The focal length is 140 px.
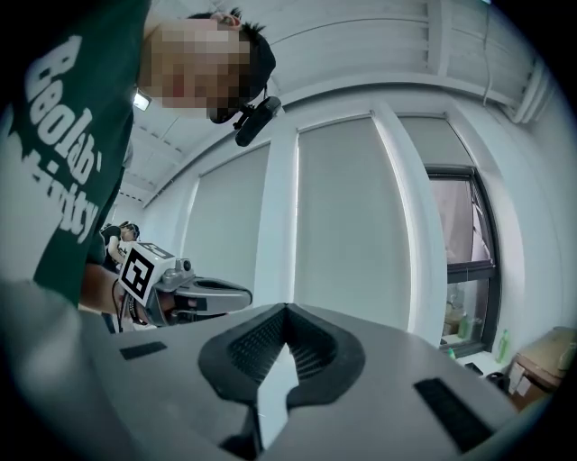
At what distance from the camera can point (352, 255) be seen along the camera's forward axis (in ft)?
2.552

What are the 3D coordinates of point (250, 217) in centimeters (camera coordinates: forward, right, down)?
(112.8, -33.7, -13.6)

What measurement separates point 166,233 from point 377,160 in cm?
254.5

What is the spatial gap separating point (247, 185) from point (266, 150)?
0.410 metres

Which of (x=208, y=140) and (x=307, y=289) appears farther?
(x=208, y=140)

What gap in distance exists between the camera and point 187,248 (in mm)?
1444

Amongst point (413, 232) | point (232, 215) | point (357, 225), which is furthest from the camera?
point (232, 215)

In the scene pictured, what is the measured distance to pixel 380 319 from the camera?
62.1 centimetres

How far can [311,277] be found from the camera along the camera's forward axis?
852mm

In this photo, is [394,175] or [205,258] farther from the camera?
[205,258]

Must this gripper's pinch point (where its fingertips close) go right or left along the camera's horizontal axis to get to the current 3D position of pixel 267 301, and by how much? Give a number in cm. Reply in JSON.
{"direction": "left", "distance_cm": 12.9}

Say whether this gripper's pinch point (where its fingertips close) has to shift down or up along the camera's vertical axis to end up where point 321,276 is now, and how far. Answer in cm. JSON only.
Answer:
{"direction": "down", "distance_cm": 22.2}

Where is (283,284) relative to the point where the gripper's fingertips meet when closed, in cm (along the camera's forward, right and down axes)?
(70.1, -3.2, 26.4)

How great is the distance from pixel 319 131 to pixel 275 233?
103.7 cm

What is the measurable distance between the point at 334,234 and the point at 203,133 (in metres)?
1.916

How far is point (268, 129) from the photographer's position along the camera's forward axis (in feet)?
3.787

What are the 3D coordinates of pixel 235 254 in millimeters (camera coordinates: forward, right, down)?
(1104, -458, 178)

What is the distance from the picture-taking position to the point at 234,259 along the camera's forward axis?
1095mm

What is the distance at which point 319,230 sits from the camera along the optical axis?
0.896 m

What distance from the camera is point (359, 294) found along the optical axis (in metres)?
0.710

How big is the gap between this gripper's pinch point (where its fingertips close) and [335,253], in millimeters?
779

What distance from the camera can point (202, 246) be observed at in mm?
1320

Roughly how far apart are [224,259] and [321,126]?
1.522 meters

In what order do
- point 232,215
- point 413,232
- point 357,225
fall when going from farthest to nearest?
point 232,215, point 357,225, point 413,232

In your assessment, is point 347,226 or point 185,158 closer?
point 347,226

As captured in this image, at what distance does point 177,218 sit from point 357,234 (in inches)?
79.32

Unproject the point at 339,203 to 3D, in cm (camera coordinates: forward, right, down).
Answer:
(87.7, 33.3, -20.5)
